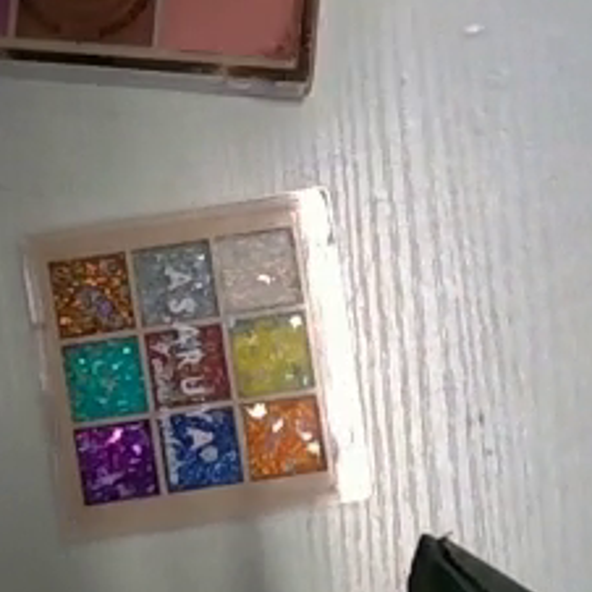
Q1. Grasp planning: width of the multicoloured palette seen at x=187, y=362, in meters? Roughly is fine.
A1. 0.07 meters

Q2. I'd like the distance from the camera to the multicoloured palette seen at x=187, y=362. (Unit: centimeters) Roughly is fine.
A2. 23 centimeters

